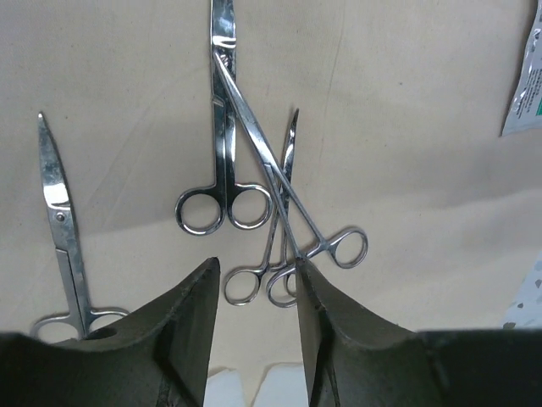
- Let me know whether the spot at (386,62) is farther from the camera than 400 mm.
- No
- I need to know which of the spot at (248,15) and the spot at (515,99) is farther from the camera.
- The spot at (515,99)
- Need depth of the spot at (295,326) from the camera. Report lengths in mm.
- 237 mm
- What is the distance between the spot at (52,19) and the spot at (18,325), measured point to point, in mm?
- 152 mm
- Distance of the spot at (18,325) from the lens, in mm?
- 173 mm
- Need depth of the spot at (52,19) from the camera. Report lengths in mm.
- 123 mm
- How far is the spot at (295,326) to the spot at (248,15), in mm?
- 196 mm
